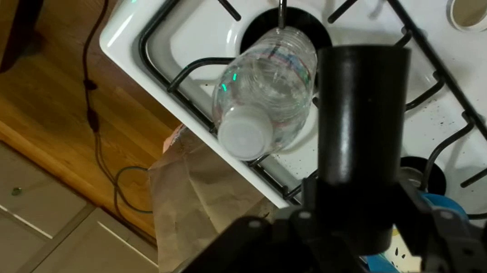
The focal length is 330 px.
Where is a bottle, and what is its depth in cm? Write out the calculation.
Position in the image: (263, 91)
Opposite edges: (236, 57), (298, 131)
Span in the image = sqrt((298 - 236)^2 + (131 - 57)^2) = 97 px
Real span: about 5.9 cm
Distance = focal length * real span / span in the image = 330 * 5.9 / 97 = 20.1 cm
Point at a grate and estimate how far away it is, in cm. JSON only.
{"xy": [411, 32], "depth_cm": 32.3}
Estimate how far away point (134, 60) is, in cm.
35.7
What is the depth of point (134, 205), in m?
1.729
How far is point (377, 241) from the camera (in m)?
0.152
